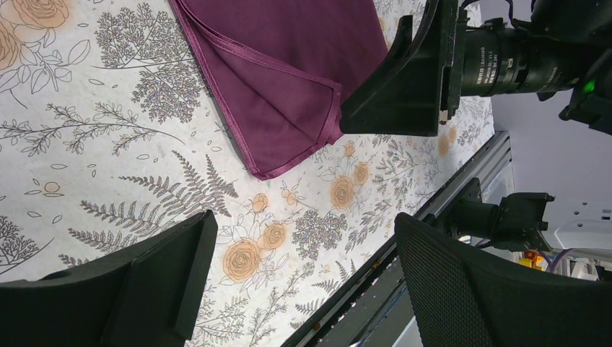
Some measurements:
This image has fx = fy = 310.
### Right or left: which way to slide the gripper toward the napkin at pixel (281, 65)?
From what I can see, left.

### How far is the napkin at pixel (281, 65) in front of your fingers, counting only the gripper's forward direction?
I'd say 0.204 meters.

